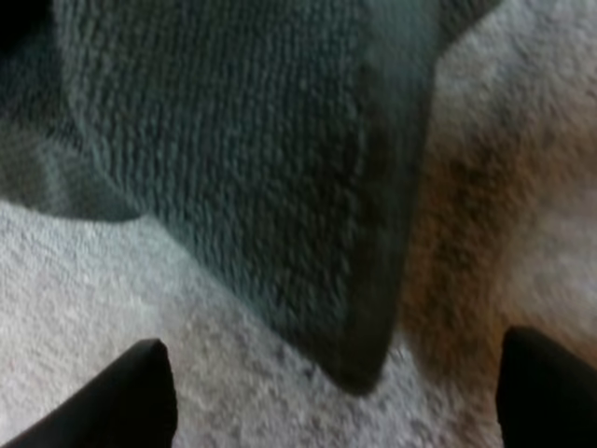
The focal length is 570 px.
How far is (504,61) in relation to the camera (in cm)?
12.2

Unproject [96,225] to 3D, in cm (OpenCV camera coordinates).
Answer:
(-6.0, -0.2, 16.0)

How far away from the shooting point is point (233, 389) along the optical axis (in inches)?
6.07

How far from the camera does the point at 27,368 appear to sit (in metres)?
0.17

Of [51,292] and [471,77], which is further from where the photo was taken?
[51,292]

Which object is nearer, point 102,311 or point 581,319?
point 581,319

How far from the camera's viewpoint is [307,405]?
0.487 feet

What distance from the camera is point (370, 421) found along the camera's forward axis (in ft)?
0.47

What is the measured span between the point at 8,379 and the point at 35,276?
3.6 centimetres

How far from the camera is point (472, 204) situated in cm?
12.9

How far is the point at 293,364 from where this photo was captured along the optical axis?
148mm

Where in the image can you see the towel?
[281,169]

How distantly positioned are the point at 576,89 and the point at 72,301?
14.2 centimetres

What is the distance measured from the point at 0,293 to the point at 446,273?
0.13 metres

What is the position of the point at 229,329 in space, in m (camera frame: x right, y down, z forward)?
(-0.022, 0.025, 0.152)

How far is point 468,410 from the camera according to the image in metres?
0.14

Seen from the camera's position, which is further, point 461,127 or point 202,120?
point 461,127
